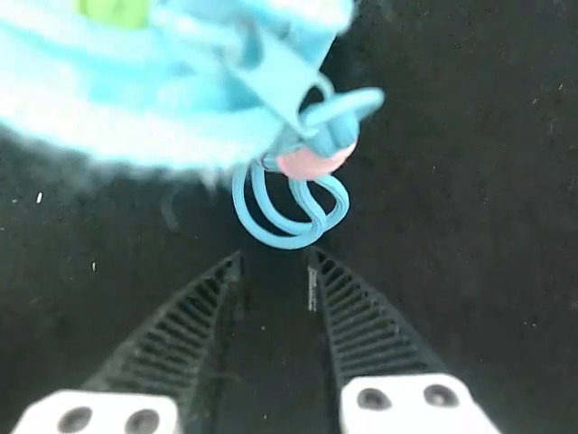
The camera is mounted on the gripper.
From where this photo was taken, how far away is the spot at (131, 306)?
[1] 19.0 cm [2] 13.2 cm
[1]
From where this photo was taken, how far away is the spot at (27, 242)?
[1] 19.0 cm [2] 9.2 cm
[1]
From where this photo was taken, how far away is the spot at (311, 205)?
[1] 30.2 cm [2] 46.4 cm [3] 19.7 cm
[3]
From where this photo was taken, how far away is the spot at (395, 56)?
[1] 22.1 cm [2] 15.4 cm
[1]
